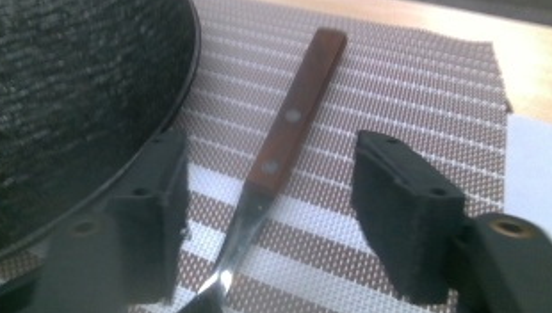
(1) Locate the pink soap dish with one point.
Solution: The camera can't see the pink soap dish from here.
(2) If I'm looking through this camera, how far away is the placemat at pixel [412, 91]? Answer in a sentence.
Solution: The estimated depth of the placemat at pixel [412, 91] from the camera is 18 cm.
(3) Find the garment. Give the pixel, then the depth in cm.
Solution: I don't see the garment anywhere in the frame.
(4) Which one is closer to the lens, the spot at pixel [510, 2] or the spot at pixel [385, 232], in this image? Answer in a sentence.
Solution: Of the spot at pixel [510, 2] and the spot at pixel [385, 232], the shallower in depth is the spot at pixel [385, 232].
